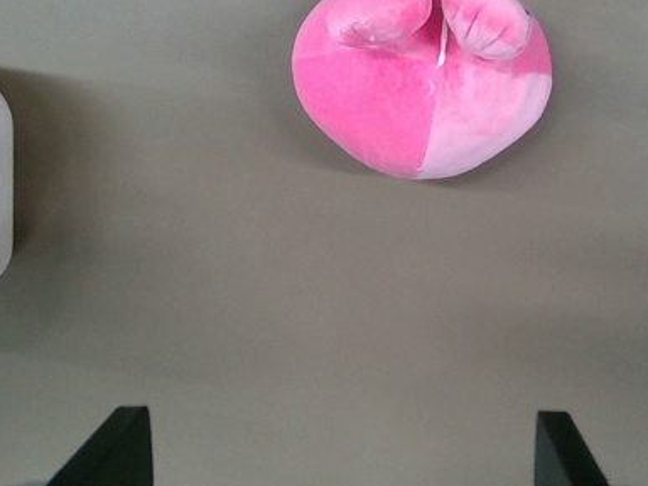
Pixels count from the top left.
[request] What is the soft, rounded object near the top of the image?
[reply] A pink plush toy
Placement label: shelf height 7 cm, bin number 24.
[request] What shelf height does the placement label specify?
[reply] The placement label specifies a shelf height of 7 cm.
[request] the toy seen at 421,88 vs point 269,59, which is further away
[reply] point 269,59
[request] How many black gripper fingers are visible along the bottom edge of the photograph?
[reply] Two black gripper fingers are visible.
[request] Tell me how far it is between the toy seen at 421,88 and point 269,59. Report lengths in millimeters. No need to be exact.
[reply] 197 mm
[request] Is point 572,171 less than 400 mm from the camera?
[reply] no
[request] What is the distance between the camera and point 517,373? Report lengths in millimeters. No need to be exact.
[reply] 586 mm
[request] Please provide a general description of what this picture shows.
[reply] The picture shows a pink plush object resting on a plain grey surface, with part of a white object at the left edge and two dark gripper tips at the bottom.
